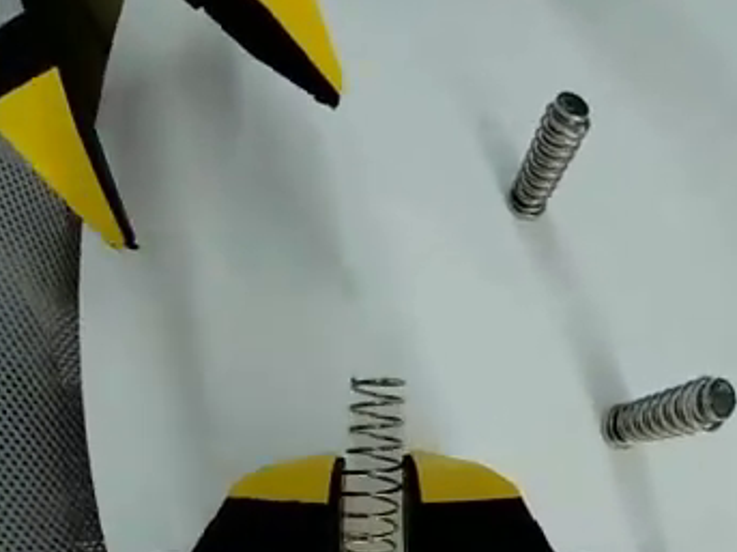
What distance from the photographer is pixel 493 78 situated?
0.211 meters

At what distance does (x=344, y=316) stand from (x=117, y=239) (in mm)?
86

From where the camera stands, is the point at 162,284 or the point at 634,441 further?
the point at 162,284

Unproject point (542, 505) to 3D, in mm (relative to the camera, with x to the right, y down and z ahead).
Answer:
(58, 78, 131)

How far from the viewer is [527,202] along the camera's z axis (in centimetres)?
16.9

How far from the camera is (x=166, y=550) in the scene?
0.125 meters

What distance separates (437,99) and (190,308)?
0.477ft

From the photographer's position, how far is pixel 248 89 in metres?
0.210

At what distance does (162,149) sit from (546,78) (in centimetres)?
19.9

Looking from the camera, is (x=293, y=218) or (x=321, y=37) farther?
(x=293, y=218)

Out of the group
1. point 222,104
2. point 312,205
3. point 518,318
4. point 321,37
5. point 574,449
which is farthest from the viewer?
point 222,104

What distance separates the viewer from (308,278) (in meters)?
0.167

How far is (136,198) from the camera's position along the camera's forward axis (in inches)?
7.26

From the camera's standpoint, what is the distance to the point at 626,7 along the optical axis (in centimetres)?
25.0

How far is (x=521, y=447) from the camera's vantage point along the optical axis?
140 millimetres

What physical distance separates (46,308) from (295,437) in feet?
0.414

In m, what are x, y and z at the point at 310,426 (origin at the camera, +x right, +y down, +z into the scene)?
(-0.019, 0.050, 0.145)
